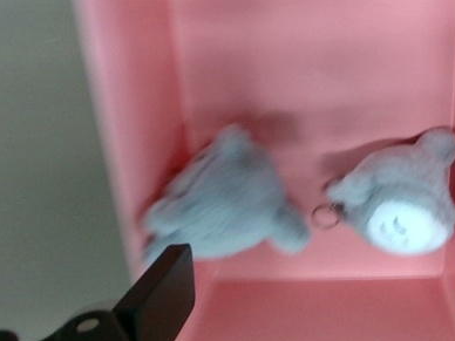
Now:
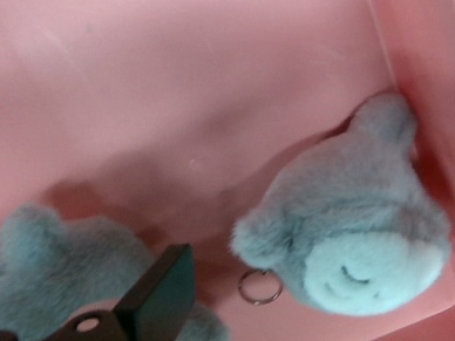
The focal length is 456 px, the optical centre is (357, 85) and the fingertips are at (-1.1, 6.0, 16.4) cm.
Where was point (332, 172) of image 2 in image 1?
[404, 166]
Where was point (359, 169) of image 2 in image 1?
[420, 169]
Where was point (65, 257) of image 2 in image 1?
[246, 161]
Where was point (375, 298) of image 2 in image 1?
[405, 241]
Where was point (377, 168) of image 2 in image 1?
[429, 172]
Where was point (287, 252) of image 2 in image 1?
[367, 200]
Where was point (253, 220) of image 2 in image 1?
[356, 177]
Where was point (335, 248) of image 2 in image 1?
[394, 207]
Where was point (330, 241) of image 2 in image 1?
[393, 202]
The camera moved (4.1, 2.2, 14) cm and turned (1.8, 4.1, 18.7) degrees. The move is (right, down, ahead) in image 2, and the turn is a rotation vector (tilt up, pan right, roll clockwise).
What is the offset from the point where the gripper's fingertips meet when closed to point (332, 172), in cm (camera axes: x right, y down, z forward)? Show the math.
Same point in image 1: (404, 166)
Lens distortion: small
Without the rotation = (404, 166) rotated by (-1.8, -4.1, -18.7) degrees = (398, 166)
Parallax in x = 398 - 332 = 66 px
Pixels from centre = 398 - 357 = 41 px
Depth = (focal length · move right - pixels from centre · move ahead) / parallax = (456 · 4.1 - 41 · 14) / 66 = (1869.6 - 574) / 66 = 1295.6 / 66 = 19.6 cm
Right of the camera = (x - centre x) · depth / focal length = (332 - 357) · 19.6 / 456 = -1.1 cm
Down from the camera = (y - centre y) · depth / focal length = (172 - 85) · 19.6 / 456 = 3.7 cm
Offset = (right, down, depth) - fingertips = (-1.1, 3.7, 19.6) - (-1.1, 6.0, 16.4) = (0.0, -2.3, 3.2) cm
Between the fingers? no
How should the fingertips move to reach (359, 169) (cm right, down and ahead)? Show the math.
Same point in image 1: (420, 169)
Lens distortion: small
Without the rotation = (420, 169) rotated by (-1.8, -4.1, -18.7) degrees = (414, 163)
Parallax in x = 414 - 359 = 55 px
Pixels from centre = 414 - 357 = 57 px
Depth = (focal length · move right - pixels from centre · move ahead) / parallax = (456 · 4.1 - 57 · 14) / 55 = (1869.6 - 798) / 55 = 1071.6 / 55 = 19.5 cm
Right of the camera = (x - centre x) · depth / focal length = (359 - 357) · 19.5 / 456 = 0.1 cm
Down from the camera = (y - centre y) · depth / focal length = (169 - 85) · 19.5 / 456 = 3.6 cm
Offset = (right, down, depth) - fingertips = (0.1, 3.6, 19.5) - (-1.1, 6.0, 16.4) = (1.2, -2.4, 3.1) cm
Between the fingers? no
